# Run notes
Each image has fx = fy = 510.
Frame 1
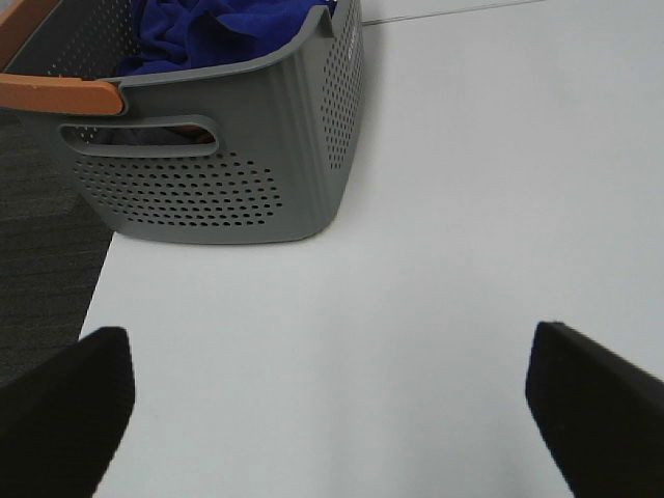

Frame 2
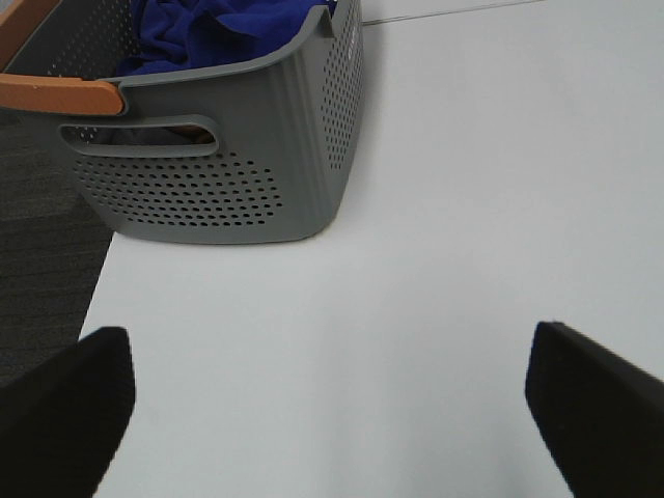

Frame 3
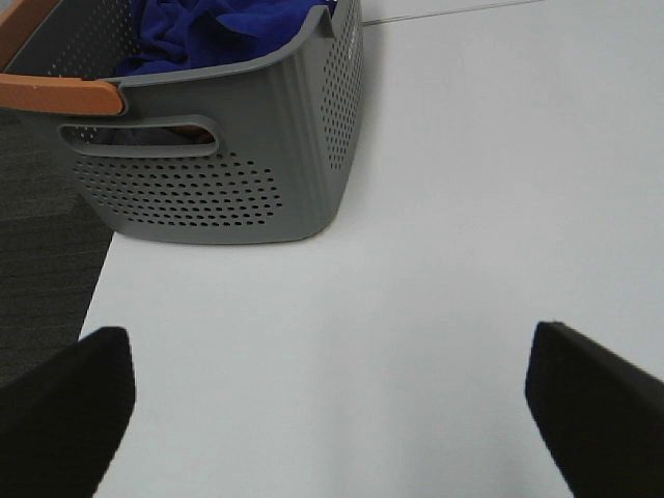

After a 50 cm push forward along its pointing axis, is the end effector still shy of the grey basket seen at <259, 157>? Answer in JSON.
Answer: {"result": false}
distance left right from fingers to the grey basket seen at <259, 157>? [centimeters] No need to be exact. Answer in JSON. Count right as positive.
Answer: {"right_cm": -5}
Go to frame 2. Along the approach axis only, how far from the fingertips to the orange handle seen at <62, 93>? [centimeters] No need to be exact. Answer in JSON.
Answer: {"result_cm": 24}
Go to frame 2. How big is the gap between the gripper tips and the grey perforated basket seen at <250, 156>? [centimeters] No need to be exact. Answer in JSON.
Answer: {"result_cm": 28}
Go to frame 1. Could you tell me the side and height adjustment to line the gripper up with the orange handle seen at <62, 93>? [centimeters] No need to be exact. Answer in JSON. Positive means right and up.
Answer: {"right_cm": -17, "up_cm": 3}
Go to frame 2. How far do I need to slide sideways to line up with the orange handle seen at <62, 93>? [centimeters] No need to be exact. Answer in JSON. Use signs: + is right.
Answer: {"right_cm": -17}
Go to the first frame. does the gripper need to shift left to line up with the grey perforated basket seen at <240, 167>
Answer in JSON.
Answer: {"result": true}
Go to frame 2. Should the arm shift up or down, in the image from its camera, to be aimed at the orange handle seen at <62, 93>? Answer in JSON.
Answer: {"result": "up"}
